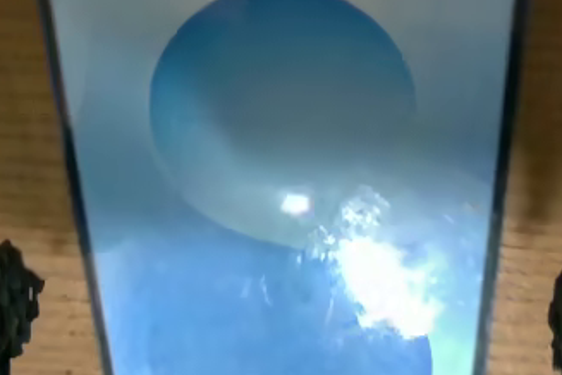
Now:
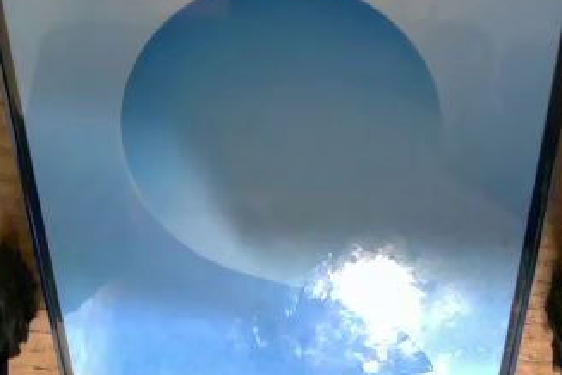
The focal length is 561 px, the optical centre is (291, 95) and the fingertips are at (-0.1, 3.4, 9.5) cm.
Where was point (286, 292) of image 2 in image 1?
[290, 253]
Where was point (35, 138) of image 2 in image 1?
[79, 122]
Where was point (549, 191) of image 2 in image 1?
[509, 162]
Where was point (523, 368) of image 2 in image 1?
[502, 328]
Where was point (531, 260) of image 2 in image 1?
[500, 217]
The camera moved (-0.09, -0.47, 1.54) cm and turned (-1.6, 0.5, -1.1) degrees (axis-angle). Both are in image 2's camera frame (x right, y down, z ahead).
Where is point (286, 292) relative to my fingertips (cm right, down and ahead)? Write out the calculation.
In image 1: (290, 253)
Lens distortion: small
With the camera's turn undone = (290, 253) rotated by (1.6, -0.5, 1.1) degrees = (282, 236)
Disparity in y = 236 − 292 = -56 px
Pixels from centre = 236 − 95 = 141 px
Depth = (focal length × move down − pixels from centre × move ahead) / disparity = (561 × (-0.47) − 141 × 1.54) / (-56) = (-263.67 − 217.14) / (-56) = -480.81 / (-56) = 8.6 cm
Right of the camera = (x − centre x) × depth / focal length = (286 − 291) × 8.6 / 561 = -0.1 cm
Down from the camera = (y − centre y) × depth / focal length = (292 − 95) × 8.6 / 561 = 3.0 cm
From the fingertips = (right, down, depth) − fingertips = (-0.1, 3.0, 8.6) − (-0.1, 3.4, 9.5) = (0.0, -0.4, -0.9) cm
Between the fingers? yes
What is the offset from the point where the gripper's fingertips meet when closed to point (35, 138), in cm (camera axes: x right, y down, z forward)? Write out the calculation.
In image 1: (79, 122)
Lens distortion: small
With the camera's turn undone = (79, 122) rotated by (1.6, -0.5, 1.1) degrees = (73, 102)
Disparity in x = 73 − 35 = 38 px
Pixels from centre = 73 − 291 = -218 px
Depth = (focal length × move right − pixels from centre × move ahead) / disparity = (561 × (-0.09) − (-218) × 1.54) / 38 = (-50.49 − (-335.72)) / 38 = 285.23 / 38 = 7.5 cm
Right of the camera = (x − centre x) × depth / focal length = (35 − 291) × 7.5 / 561 = -3.4 cm
Down from the camera = (y − centre y) × depth / focal length = (138 − 95) × 7.5 / 561 = 0.6 cm
From the fingertips = (right, down, depth) − fingertips = (-3.4, 0.6, 7.5) − (-0.1, 3.4, 9.5) = (-3.3, -2.8, -2.0) cm
Between the fingers? no
